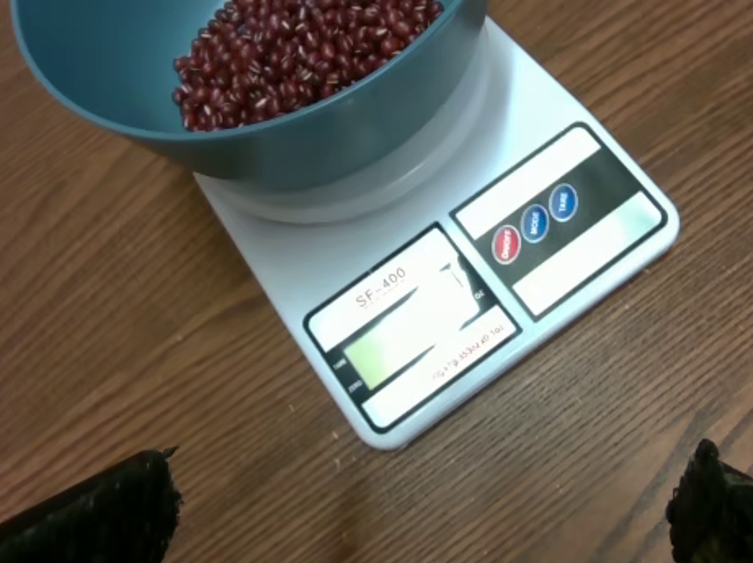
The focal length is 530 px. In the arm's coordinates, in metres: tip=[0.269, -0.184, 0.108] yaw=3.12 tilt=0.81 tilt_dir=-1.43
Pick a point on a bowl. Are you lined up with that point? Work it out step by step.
Bowl: pixel (320, 137)
Where the gripper would land if it went straight down: (479, 484)
Offset right in the picture ≈ -0.037 m
Offset up in the picture ≈ 0.094 m
Picture right, in the arm's axes = (cos(yaw), sin(yaw)) = (cos(3.12), sin(3.12)) = (-1.000, 0.022)
Picture up, in the arm's axes = (-sin(yaw), cos(yaw)) = (-0.022, -1.000)
Move = offset right × picture right + offset up × picture up = -0.037 × (-1.000, 0.022) + 0.094 × (-0.022, -1.000) = (0.035, -0.095) m
Goal = tip + move = (0.269, -0.184) + (0.035, -0.095) = (0.304, -0.279) m
Length of the move = √(0.035² + (-0.095)²) = 0.101 m
Lined up (within 0.02 m)? 0.101 ≥ 0.02, so no
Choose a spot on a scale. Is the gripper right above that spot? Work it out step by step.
Scale: pixel (482, 278)
Where the gripper would land if it went straight down: (479, 484)
Offset right in the picture ≈ 0.004 m
Offset up in the picture ≈ 0.076 m
Picture right, in the arm's axes = (cos(yaw), sin(yaw)) = (cos(3.12), sin(3.12)) = (-1.000, 0.022)
Picture up, in the arm's axes = (-sin(yaw), cos(yaw)) = (-0.022, -1.000)
Move = offset right × picture right + offset up × picture up = 0.004 × (-1.000, 0.022) + 0.076 × (-0.022, -1.000) = (-0.006, -0.076) m
Goal = tip + move = (0.269, -0.184) + (-0.006, -0.076) = (0.263, -0.260) m
Length of the move = √((-0.006)² + (-0.076)²) = 0.076 m
Lined up (within 0.02 m)? 0.076 ≥ 0.02, so no
